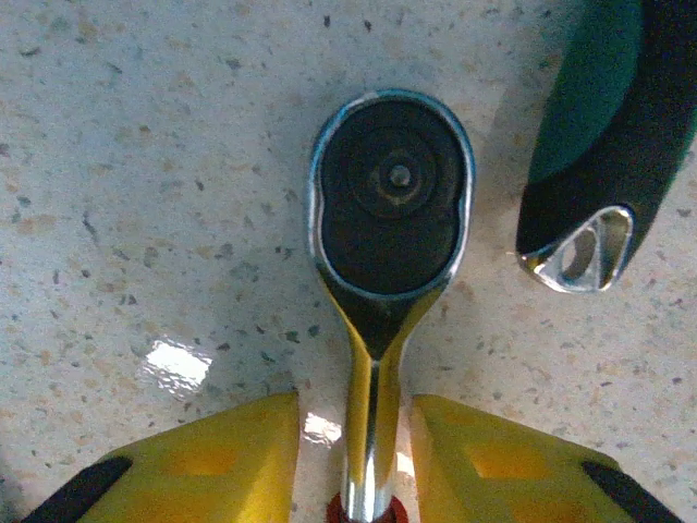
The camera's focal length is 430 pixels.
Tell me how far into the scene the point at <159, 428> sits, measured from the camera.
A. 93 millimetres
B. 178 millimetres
A

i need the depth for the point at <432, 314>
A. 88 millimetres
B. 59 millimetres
A

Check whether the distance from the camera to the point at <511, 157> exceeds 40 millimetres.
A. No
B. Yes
B

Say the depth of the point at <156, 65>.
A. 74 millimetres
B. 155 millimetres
A

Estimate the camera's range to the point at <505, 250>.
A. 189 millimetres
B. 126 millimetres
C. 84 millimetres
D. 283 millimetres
C

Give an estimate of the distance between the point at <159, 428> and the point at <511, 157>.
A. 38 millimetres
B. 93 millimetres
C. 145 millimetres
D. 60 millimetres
B

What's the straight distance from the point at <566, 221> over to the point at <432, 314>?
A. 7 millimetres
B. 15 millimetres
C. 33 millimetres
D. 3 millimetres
C

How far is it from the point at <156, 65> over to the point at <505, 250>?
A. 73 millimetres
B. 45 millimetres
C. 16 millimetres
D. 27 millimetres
A

